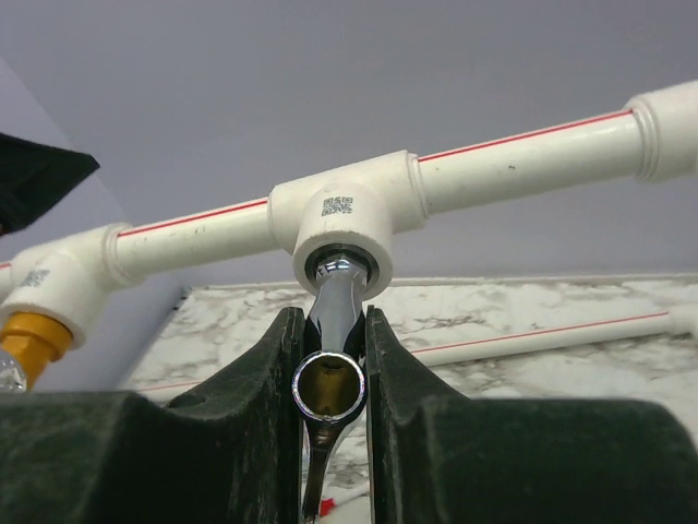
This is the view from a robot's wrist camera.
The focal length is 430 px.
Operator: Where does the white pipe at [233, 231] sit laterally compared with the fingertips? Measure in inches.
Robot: From here, 1.7 in to the left.
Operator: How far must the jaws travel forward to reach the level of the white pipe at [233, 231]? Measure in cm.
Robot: 4.7 cm or so.
